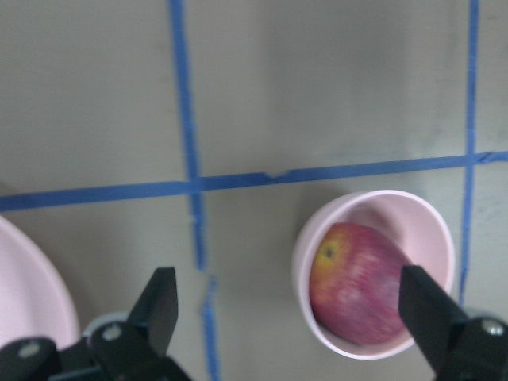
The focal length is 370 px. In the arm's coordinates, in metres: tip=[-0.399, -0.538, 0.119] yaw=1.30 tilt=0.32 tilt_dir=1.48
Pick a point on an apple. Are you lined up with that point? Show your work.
Apple: at (357, 265)
Where the gripper would land: (229, 219)
Gap right in the image ~ 0.071 m
Gap up in the image ~ -0.023 m
Image right, in the arm's axes = (cos(yaw), sin(yaw)) = (cos(1.30), sin(1.30)) = (0.267, 0.964)
Image up, in the arm's axes = (-sin(yaw), cos(yaw)) = (-0.964, 0.267)
Move = gap right * image right + gap up * image up = 0.071 * (0.267, 0.964) + (-0.023) * (-0.964, 0.267) = (0.041, 0.062) m
Goal = tip + move = (-0.399, -0.538) + (0.041, 0.062) = (-0.358, -0.476) m
Length of the move = sqrt(0.041**2 + 0.062**2) = 0.074 m
Lined up (within 0.02 m)? 0.074 >= 0.02, so no
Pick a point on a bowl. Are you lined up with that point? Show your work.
Bowl: at (402, 216)
Where the gripper would land: (229, 219)
Gap right in the image ~ 0.129 m
Gap up in the image ~ -0.002 m
Image right, in the arm's axes = (cos(yaw), sin(yaw)) = (cos(1.30), sin(1.30)) = (0.267, 0.964)
Image up, in the arm's axes = (-sin(yaw), cos(yaw)) = (-0.964, 0.267)
Move = gap right * image right + gap up * image up = 0.129 * (0.267, 0.964) + (-0.002) * (-0.964, 0.267) = (0.036, 0.124) m
Goal = tip + move = (-0.399, -0.538) + (0.036, 0.124) = (-0.363, -0.414) m
Length of the move = sqrt(0.036**2 + 0.124**2) = 0.129 m
Lined up (within 0.02 m)? 0.129 >= 0.02, so no
